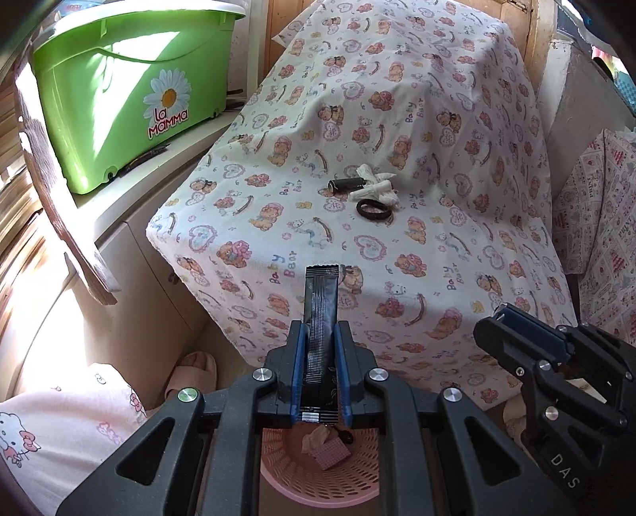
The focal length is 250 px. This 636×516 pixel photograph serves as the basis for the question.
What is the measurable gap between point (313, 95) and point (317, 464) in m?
0.680

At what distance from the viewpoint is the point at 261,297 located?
25.1 centimetres

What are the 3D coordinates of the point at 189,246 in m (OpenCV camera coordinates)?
(-0.127, -0.019, 0.219)

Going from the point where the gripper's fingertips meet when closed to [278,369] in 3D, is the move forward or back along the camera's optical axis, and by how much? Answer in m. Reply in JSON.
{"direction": "back", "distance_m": 0.048}

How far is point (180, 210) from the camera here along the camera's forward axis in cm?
24.9

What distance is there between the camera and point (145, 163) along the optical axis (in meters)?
0.294

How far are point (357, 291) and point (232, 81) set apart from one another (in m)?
0.618

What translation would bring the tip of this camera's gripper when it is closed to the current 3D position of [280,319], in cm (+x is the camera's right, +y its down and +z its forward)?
(-4.3, 3.1, 15.6)

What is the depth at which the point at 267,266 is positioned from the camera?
0.210 m

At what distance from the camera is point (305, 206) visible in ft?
0.886

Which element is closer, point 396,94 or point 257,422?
point 257,422

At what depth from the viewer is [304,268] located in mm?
209

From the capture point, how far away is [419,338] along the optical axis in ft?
0.745

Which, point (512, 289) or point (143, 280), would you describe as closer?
point (512, 289)

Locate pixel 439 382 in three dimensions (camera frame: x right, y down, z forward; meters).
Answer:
(0.206, 0.198, 0.338)

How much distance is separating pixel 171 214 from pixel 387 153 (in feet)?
0.939

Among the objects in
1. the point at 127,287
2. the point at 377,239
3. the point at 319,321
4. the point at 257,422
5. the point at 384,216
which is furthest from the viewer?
the point at 127,287

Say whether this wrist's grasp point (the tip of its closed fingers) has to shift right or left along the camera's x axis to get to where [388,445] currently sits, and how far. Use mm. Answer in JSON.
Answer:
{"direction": "right", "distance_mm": 19}

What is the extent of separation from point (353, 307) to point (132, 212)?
326 mm

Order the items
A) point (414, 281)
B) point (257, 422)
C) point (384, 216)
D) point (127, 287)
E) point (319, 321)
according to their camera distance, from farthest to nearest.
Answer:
point (127, 287), point (384, 216), point (414, 281), point (319, 321), point (257, 422)

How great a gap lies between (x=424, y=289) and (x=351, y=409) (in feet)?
0.544

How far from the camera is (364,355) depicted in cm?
9.3

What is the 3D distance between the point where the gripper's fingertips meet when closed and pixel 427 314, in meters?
0.118

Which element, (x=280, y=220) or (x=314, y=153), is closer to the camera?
(x=280, y=220)

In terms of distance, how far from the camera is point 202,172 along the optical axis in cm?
29.1

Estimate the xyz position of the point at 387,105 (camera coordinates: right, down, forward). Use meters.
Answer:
(0.095, -0.215, 0.268)

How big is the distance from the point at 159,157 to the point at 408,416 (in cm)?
43.5
